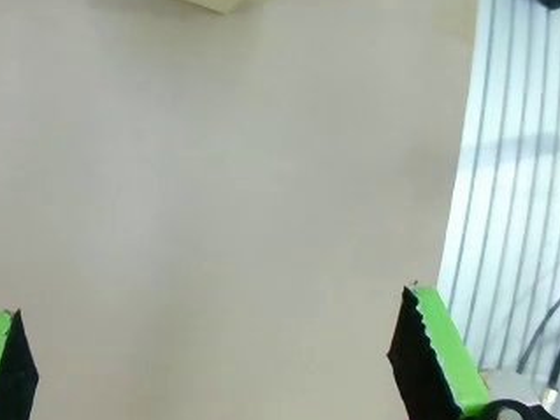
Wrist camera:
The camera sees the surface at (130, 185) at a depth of 0.354 metres.
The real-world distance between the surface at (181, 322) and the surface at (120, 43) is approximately 0.167 metres.
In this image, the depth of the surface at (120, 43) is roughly 0.352 metres.
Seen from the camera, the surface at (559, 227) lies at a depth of 0.686 metres.
